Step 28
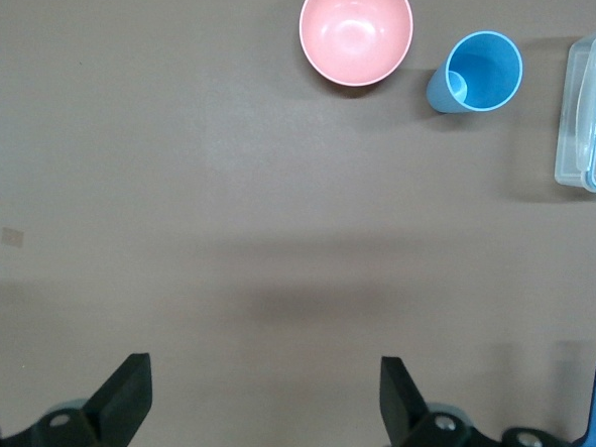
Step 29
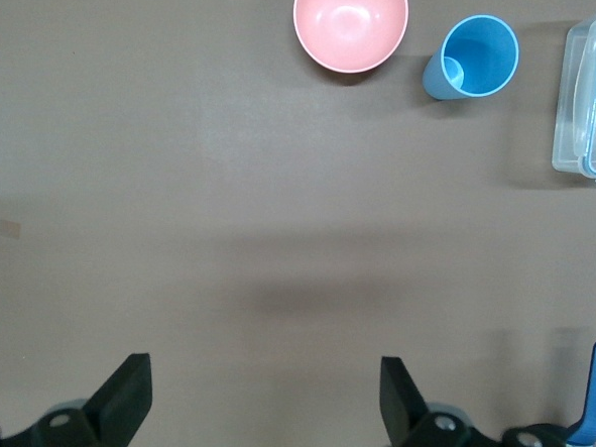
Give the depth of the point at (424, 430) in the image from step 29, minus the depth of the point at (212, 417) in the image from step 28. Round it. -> -19 inches
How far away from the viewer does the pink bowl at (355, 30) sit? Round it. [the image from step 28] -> 20 inches
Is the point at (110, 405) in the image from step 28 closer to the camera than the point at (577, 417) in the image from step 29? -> yes
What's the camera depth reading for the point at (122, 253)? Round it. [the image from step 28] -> 22 inches
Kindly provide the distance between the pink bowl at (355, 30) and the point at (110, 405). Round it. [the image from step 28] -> 20 inches
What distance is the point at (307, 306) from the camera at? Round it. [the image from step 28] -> 22 inches
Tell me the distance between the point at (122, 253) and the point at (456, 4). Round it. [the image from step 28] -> 22 inches
